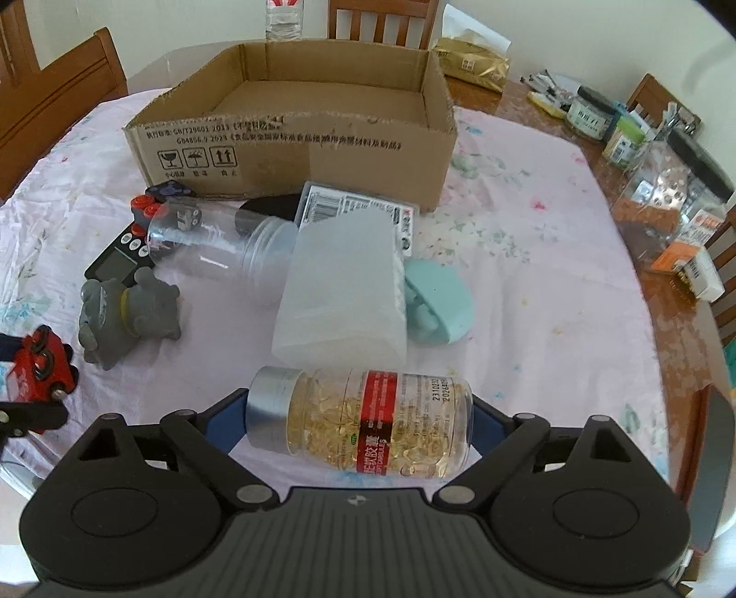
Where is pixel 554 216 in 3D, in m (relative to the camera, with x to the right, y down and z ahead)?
(0.192, -0.096, 0.282)

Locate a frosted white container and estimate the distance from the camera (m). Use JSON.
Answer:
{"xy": [345, 295], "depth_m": 0.163}

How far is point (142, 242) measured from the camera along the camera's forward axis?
220 mm

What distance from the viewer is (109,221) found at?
239mm

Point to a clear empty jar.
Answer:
[221,239]

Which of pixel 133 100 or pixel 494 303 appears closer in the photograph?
pixel 494 303

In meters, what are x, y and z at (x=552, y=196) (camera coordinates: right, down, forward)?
(0.204, -0.123, 0.298)

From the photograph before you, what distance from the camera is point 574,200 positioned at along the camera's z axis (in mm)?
300

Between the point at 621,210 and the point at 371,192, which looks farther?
the point at 621,210

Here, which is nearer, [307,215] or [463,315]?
[463,315]

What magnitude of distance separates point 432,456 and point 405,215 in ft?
0.58

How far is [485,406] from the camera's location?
11.4 centimetres

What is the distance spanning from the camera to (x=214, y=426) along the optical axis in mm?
100

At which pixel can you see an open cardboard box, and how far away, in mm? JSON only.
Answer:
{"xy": [295, 147], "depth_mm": 212}

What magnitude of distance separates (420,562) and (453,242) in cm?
23.7

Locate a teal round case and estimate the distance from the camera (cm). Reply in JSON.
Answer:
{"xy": [437, 299], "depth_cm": 19.6}

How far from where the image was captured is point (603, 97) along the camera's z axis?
357 mm

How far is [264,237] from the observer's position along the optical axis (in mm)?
173

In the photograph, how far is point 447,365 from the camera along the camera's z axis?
198 mm

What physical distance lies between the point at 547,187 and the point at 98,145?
0.54 m

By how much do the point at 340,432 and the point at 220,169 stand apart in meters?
0.21
